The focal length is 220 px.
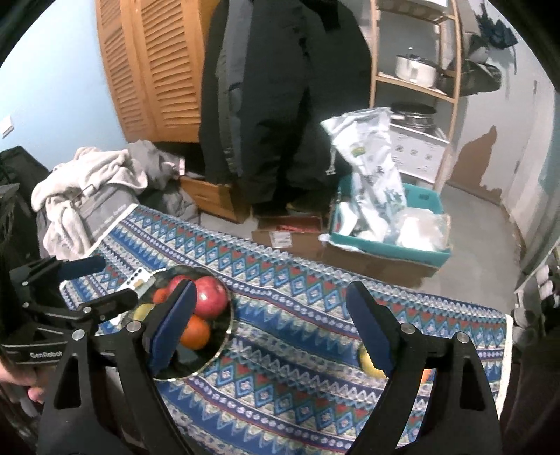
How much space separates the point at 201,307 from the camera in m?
0.32

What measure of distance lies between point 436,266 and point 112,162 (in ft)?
3.44

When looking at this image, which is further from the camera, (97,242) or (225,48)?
(97,242)

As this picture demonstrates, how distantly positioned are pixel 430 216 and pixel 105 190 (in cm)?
94.1

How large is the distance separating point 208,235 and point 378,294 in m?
0.40

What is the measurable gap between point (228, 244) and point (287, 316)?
0.21 metres

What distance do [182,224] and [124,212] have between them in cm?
26.2

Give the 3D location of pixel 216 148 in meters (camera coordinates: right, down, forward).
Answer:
(-0.178, -0.255, 0.656)

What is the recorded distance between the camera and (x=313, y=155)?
599 millimetres

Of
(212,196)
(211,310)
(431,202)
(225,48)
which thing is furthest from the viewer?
(212,196)

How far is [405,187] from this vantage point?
604mm

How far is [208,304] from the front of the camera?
1.061ft

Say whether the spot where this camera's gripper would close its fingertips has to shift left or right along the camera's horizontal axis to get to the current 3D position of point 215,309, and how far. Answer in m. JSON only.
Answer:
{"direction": "left", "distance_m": 0.092}

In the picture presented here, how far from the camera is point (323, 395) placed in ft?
0.86

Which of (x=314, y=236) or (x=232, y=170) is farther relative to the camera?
(x=314, y=236)

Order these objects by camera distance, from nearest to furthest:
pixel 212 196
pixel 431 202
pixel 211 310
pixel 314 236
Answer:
pixel 211 310
pixel 431 202
pixel 314 236
pixel 212 196

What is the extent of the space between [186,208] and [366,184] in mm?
850

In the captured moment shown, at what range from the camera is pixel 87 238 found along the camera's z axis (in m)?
0.49

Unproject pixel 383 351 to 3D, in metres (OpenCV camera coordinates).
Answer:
(0.044, 0.048, 0.065)

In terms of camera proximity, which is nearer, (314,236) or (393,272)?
(393,272)

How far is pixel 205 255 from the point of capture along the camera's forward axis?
480 mm

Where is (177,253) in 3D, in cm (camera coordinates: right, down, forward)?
(-23.1, 6.5, 49.6)

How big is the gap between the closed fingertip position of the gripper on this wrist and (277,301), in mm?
257

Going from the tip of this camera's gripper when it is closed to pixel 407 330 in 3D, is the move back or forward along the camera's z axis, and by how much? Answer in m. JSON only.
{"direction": "back", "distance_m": 0.062}

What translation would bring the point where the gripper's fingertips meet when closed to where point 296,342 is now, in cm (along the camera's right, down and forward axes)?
(4.2, 15.8, 19.6)

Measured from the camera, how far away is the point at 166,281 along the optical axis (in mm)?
444

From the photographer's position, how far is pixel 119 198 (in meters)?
0.59
